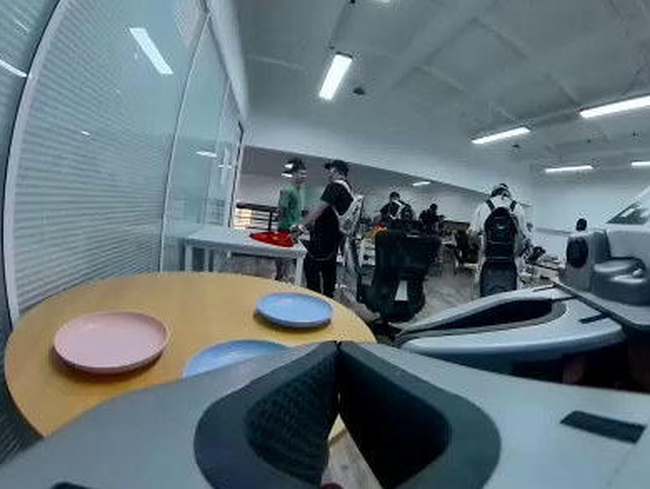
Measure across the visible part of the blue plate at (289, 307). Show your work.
Physical size ≈ 25.4 cm
Edge pixels: (257, 305), (331, 315)
Size in the image = √((331 - 257)² + (315 - 305)²) = 75 px
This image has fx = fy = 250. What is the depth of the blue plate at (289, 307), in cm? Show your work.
Depth = focal length · physical size / size in the image = 250 · 25.4 / 75 = 84.7 cm
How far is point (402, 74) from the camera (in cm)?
441.3
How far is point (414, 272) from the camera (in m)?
1.947
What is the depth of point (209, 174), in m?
2.534
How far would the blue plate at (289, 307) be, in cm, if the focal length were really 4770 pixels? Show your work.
Depth = focal length · physical size / size in the image = 4770 · 25.4 / 75 = 1615.4 cm
